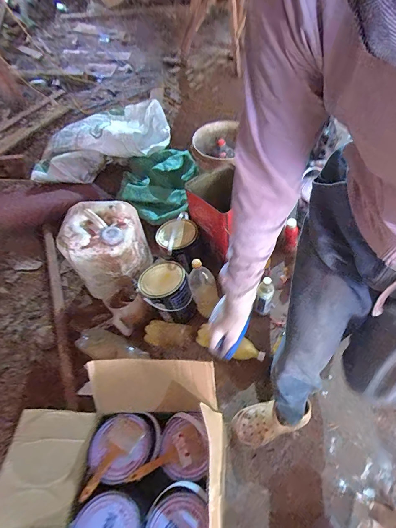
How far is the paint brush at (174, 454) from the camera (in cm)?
79.6
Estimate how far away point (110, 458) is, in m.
0.800
